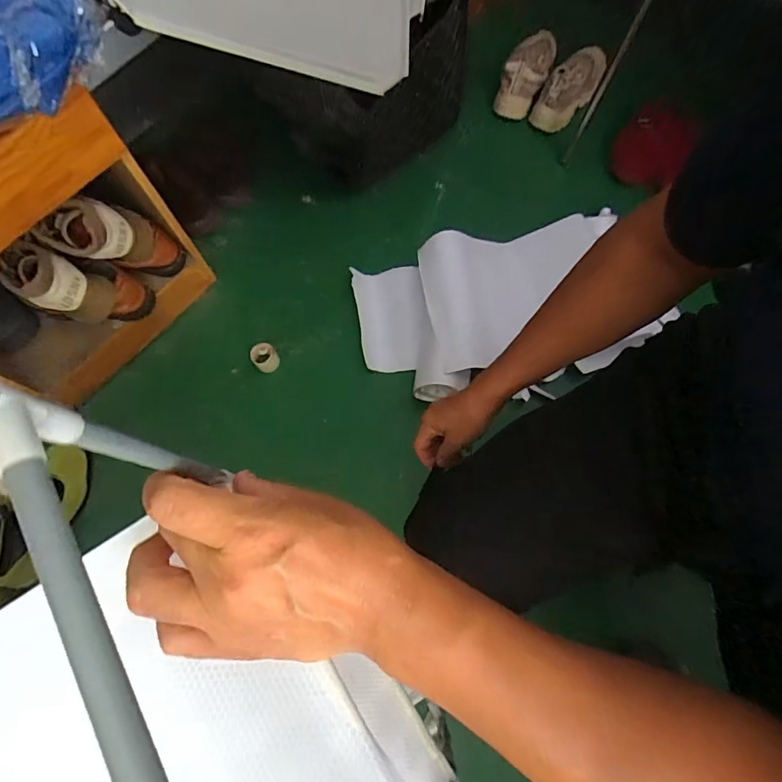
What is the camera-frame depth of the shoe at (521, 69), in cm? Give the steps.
Edges: (547, 30), (501, 117)
Actual size parallel to the image plane ~ 23.5 cm
Size in the image = sqrt((547 - 501)**2 + (117 - 30)**2) = 98 px
Focal length ~ 460 px
Depth = focal length * actual size / size in the image = 460 * 23.5 / 98 = 110.3 cm
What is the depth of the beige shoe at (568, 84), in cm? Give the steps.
Edges: (593, 46), (545, 133)
Actual size parallel to the image plane ~ 23.5 cm
Size in the image = sqrt((593 - 545)**2 + (133 - 46)**2) = 99 px
Depth = focal length * actual size / size in the image = 460 * 23.5 / 99 = 109.2 cm
